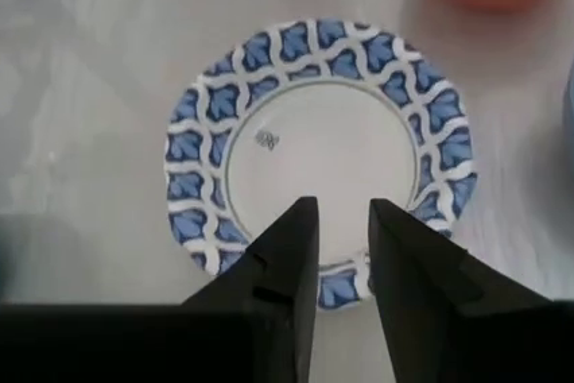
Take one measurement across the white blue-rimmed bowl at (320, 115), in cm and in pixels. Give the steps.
Physical span ≈ 18.1 cm
Opposite edges: (193, 257), (434, 69)
Span in pixels = √((434 − 193)² + (257 − 69)²) = 306 px
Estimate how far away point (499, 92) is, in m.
0.321
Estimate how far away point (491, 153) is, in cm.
30.3
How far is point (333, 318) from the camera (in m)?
0.276
